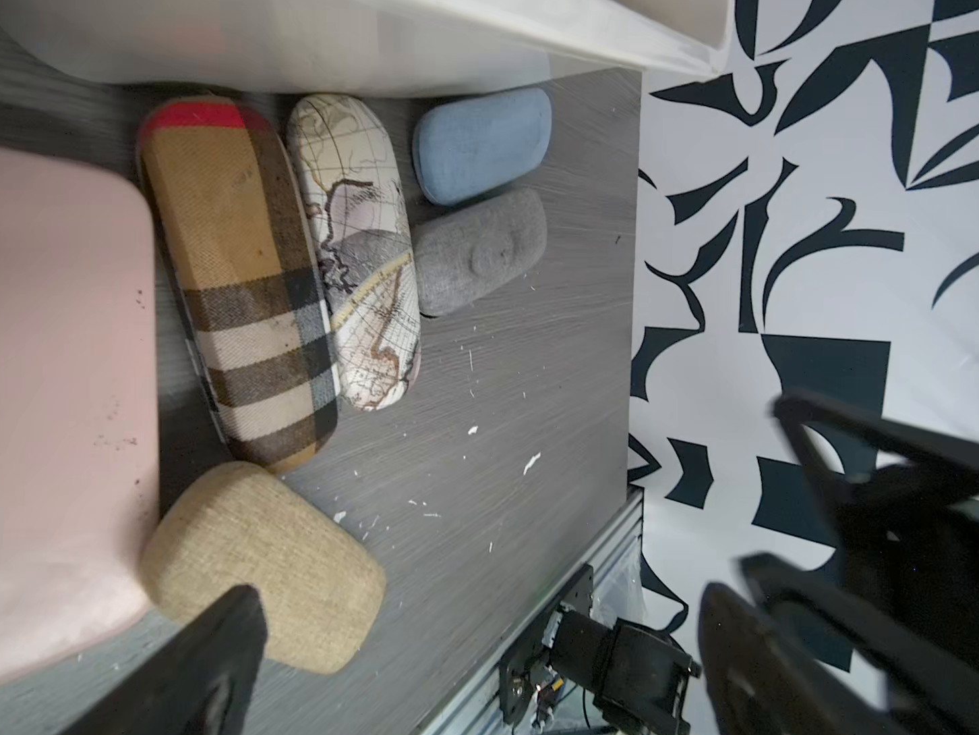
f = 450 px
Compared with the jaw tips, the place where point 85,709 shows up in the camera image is lower.
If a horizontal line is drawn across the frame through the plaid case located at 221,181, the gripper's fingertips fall below it.
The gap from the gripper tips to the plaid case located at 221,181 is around 169 mm.
